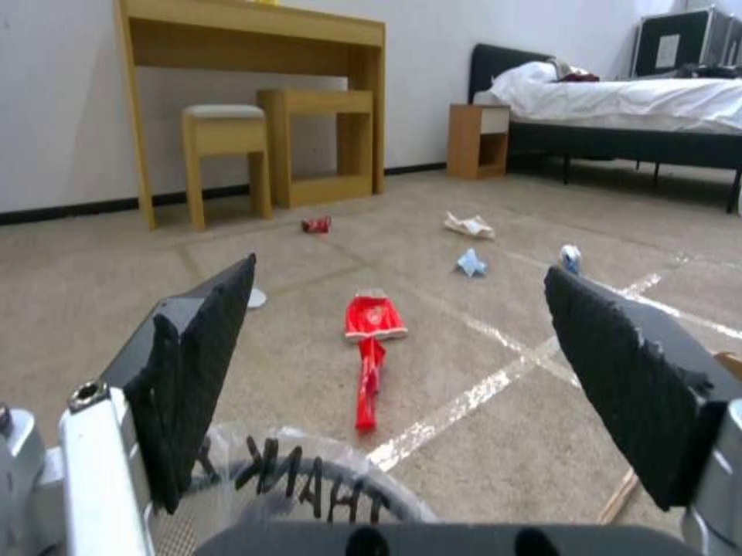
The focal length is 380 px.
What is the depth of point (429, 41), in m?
3.064
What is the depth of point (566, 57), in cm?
422.2
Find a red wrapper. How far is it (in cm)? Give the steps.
Location: (313, 225)
Endpoints: (302, 228), (331, 223)
Size in the image = sqrt((331 - 302)^2 + (228 - 223)^2) = 29 px
True size ≈ 13.1 cm
Distance = focal length * true size / size in the image = 380 * 13.1 / 29 = 171.7 cm
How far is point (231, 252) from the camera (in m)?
1.511
